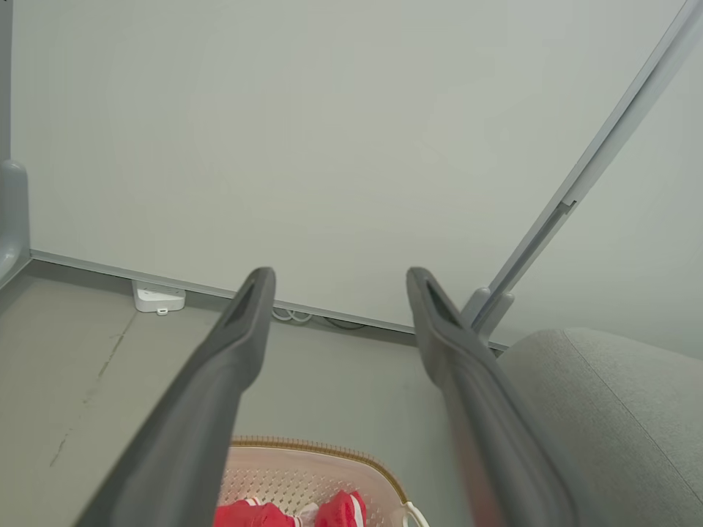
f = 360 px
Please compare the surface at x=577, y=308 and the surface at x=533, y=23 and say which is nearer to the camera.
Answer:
The surface at x=533, y=23.
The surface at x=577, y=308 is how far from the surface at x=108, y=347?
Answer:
~1103 mm.
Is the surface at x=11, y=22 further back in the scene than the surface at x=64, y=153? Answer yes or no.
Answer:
No.
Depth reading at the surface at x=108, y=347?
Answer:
~628 mm.
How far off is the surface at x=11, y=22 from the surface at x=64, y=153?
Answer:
~185 mm.
